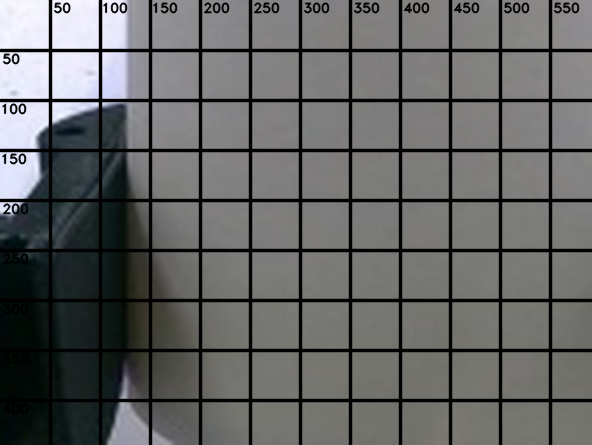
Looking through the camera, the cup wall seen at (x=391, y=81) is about 2.9 inches away.
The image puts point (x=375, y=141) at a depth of 3.0 inches.
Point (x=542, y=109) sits 3.0 inches from the camera.
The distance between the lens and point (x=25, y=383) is 3.1 inches.
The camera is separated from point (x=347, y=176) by 3.0 inches.
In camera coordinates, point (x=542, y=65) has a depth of 3.0 inches.
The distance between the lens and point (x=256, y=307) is 3.2 inches.
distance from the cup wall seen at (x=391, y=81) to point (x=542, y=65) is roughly 0.5 inches
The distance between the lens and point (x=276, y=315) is 3.2 inches.
